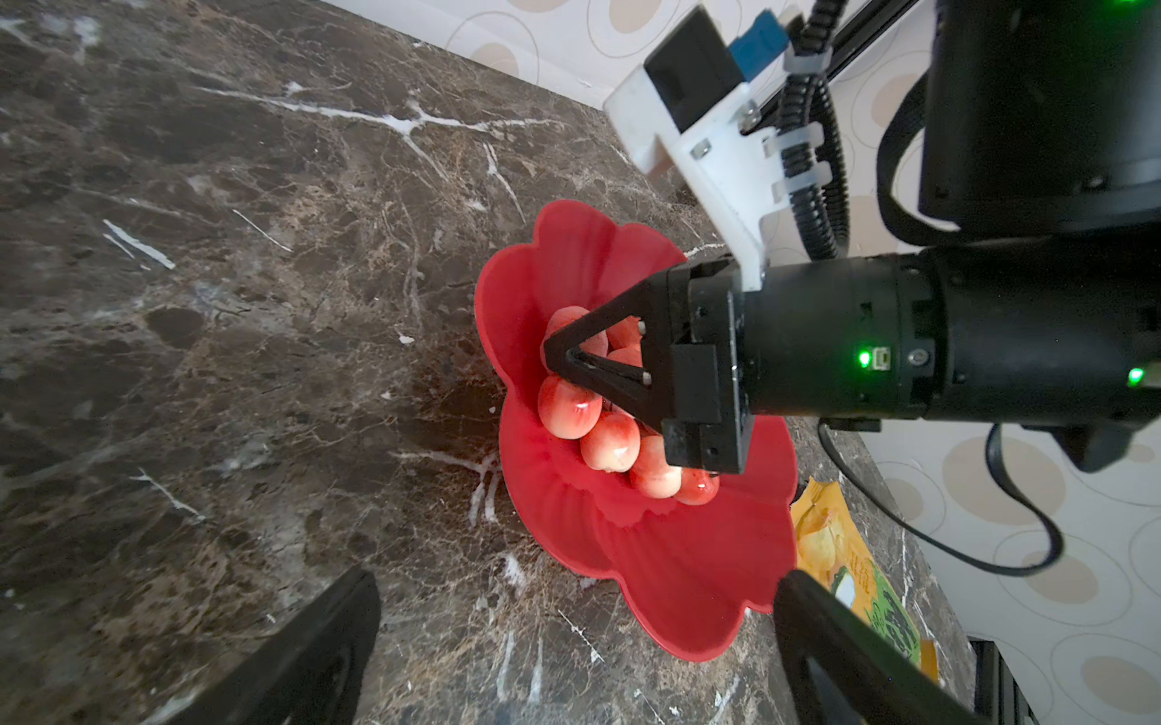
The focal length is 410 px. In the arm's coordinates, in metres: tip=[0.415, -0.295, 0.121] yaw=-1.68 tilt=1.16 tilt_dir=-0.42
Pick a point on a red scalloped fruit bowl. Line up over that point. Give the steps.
Red scalloped fruit bowl: at (699, 562)
Going straight down, the gripper lands at: (425, 618)
Offset right in the picture ≈ 0.146 m
Offset up in the picture ≈ 0.030 m
Picture right, in the arm's axes = (cos(yaw), sin(yaw)) = (cos(-1.68), sin(-1.68)) = (-0.109, -0.994)
Picture up, in the arm's axes = (-sin(yaw), cos(yaw)) = (0.994, -0.109)
Move = offset right * picture right + offset up * picture up = 0.146 * (-0.109, -0.994) + 0.030 * (0.994, -0.109) = (0.014, -0.148) m
New position = tip + move = (0.415, -0.295) + (0.014, -0.148) = (0.429, -0.443) m
Length of the move = sqrt(0.014^2 + (-0.148)^2) = 0.149 m
Already lined up (within 0.02 m)? 0.149 >= 0.02, so no
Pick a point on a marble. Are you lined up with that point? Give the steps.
Marble: at (272, 177)
Going straight down, the gripper lands at: (425, 618)
Offset right in the picture ≈ -0.117 m
Offset up in the picture ≈ 0.176 m
Picture right, in the arm's axes = (cos(yaw), sin(yaw)) = (cos(-1.68), sin(-1.68)) = (-0.109, -0.994)
Picture up, in the arm's axes = (-sin(yaw), cos(yaw)) = (0.994, -0.109)
Move = offset right * picture right + offset up * picture up = -0.117 * (-0.109, -0.994) + 0.176 * (0.994, -0.109) = (0.188, 0.097) m
New position = tip + move = (0.415, -0.295) + (0.188, 0.097) = (0.603, -0.198) m
Length of the move = sqrt(0.188^2 + 0.097^2) = 0.212 m
Lined up (within 0.02 m)? 0.212 >= 0.02, so no
